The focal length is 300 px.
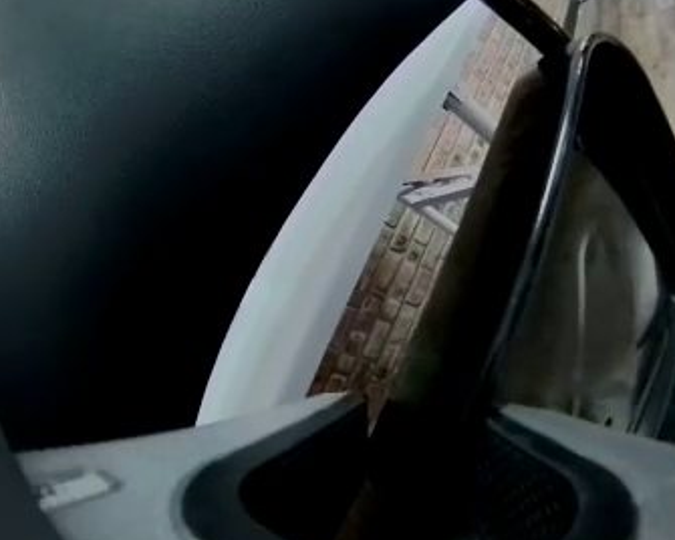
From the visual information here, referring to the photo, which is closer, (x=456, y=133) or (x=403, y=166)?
(x=403, y=166)

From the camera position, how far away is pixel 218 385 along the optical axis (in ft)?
0.56

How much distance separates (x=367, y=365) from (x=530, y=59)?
55.31 inches

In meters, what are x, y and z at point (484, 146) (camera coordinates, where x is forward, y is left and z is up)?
(0.905, -0.491, 0.429)

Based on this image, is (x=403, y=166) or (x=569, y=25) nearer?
(x=403, y=166)

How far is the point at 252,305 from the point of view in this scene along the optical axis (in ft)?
0.57

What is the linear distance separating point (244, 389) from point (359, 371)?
2.248 feet

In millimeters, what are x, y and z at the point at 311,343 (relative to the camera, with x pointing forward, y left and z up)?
(168, 15, -40)

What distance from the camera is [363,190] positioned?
173 mm

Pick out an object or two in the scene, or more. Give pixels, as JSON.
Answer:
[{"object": "big rounded black panel", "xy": [148, 111]}]

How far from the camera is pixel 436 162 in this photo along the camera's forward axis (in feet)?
2.80

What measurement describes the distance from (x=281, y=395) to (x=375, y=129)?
0.540ft

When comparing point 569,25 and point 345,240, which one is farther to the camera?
point 569,25

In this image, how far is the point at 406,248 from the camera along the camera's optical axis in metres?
0.84

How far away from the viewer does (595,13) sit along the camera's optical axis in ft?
3.07

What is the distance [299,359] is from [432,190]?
0.49 metres

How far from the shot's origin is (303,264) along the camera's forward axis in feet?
0.58

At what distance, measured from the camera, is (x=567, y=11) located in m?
1.05
